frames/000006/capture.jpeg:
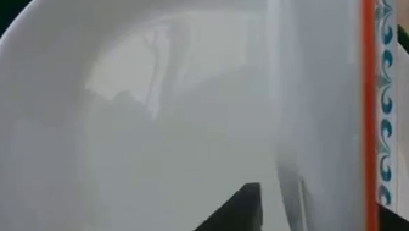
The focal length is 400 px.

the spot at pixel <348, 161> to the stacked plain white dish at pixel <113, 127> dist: 5 in.
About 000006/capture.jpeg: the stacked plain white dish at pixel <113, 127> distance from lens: 7 in.
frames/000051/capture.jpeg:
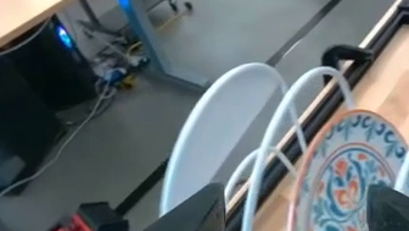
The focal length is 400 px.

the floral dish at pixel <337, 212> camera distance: 11 in.
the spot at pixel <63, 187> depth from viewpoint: 80 in.
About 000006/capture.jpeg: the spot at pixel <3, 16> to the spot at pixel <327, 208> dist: 6 in.
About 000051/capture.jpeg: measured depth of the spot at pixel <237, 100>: 12 in.
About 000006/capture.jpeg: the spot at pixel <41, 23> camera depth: 6 in.
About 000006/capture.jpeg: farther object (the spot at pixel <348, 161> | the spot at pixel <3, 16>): The spot at pixel <3, 16>.
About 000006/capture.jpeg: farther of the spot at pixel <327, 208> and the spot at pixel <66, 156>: The spot at pixel <66, 156>.
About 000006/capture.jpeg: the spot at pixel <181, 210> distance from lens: 7 in.
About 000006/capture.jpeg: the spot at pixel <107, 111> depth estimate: 7 in.
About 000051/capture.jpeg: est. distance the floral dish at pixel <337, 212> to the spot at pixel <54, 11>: 60 in.
